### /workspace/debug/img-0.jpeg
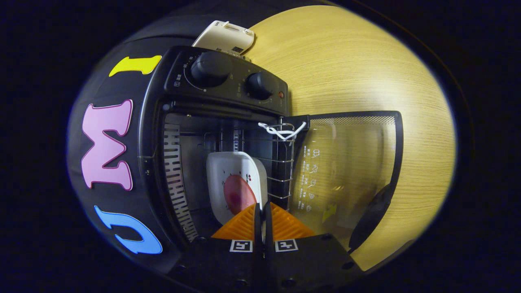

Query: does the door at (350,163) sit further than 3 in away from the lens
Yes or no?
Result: yes
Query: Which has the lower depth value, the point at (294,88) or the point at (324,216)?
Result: the point at (324,216)
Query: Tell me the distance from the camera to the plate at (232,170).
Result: 7.7 in
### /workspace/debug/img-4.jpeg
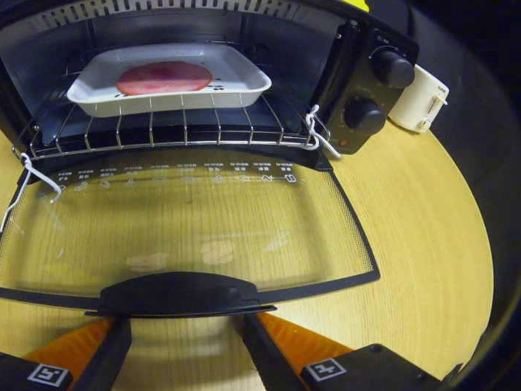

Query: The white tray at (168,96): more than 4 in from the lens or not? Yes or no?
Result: yes
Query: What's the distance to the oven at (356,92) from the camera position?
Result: 6.8 in
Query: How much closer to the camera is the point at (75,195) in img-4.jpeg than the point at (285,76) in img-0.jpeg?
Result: 1.7 in
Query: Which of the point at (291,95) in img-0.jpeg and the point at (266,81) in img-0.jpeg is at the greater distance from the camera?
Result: the point at (291,95) in img-0.jpeg
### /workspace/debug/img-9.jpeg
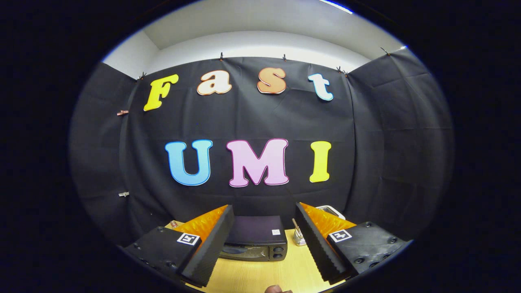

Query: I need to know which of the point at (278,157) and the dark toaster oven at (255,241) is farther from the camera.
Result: the point at (278,157)
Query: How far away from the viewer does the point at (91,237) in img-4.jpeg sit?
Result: 5.7 in
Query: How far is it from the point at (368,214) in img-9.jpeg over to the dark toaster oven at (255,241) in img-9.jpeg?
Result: 34.6 in
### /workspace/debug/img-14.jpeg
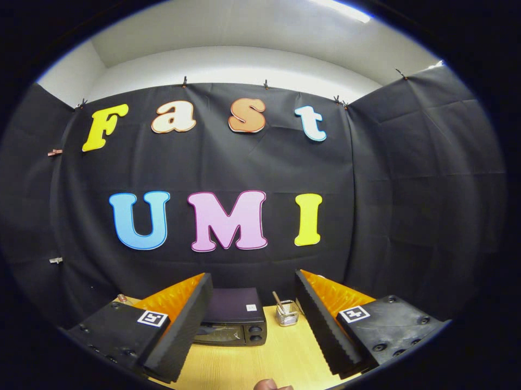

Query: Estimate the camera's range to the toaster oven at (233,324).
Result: 13.8 in
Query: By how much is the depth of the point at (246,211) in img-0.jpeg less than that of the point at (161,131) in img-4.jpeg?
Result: 1.8 in
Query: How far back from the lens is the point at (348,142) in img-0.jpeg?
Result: 5.8 in
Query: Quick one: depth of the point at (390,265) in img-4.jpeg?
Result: 8.5 in
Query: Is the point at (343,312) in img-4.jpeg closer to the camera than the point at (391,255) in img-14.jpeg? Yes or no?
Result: yes
